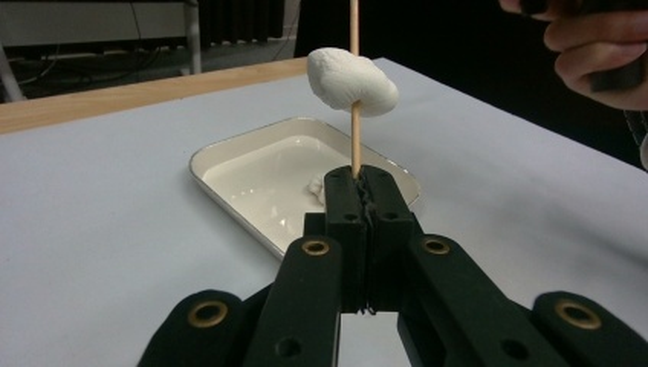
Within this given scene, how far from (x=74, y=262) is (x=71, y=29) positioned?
5.228ft

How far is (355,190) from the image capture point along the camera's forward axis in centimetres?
9.2

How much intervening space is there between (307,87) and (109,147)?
25.5 cm

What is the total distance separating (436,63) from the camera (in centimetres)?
92.8

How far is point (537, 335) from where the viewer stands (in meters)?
0.048

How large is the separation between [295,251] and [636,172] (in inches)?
21.40

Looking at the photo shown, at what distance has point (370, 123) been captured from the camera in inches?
15.95

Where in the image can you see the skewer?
(355, 129)

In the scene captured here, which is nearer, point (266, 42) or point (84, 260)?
point (84, 260)

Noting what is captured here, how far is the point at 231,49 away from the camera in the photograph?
2.217 m

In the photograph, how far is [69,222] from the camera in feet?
0.714

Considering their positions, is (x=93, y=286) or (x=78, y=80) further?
(x=78, y=80)

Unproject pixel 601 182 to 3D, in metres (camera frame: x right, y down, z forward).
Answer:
(0.327, -0.001, 0.388)

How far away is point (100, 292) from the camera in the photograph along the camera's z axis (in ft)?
0.606

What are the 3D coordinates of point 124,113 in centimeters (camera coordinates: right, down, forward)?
(-19.9, -7.0, 32.9)

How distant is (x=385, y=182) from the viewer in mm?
94

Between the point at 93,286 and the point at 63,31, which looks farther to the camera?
the point at 63,31

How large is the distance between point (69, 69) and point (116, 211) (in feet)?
6.215
